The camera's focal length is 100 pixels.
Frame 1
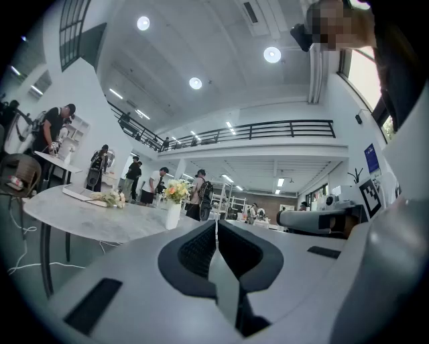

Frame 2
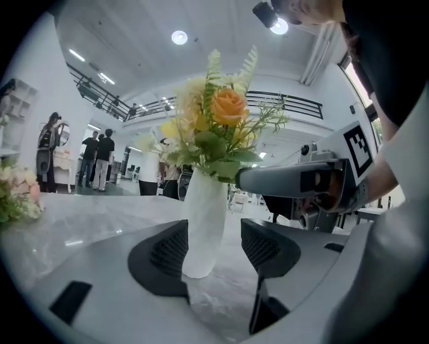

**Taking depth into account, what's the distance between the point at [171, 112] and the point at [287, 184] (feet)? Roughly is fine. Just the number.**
12

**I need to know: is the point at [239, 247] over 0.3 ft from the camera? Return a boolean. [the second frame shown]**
true

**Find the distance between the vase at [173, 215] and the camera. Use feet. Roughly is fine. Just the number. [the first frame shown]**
2

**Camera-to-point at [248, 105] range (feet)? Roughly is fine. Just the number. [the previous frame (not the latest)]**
12

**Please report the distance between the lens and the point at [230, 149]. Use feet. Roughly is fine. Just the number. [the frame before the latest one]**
10

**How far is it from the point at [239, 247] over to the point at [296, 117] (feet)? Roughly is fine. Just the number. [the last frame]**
10

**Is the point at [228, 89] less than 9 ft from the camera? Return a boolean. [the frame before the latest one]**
false

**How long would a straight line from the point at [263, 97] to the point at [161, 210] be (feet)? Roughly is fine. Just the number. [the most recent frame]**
12

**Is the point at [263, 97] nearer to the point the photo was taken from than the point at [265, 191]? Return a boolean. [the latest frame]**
false

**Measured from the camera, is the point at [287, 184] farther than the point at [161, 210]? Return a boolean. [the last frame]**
false

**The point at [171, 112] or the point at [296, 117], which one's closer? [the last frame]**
point at [296, 117]

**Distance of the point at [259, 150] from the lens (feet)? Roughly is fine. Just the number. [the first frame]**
9

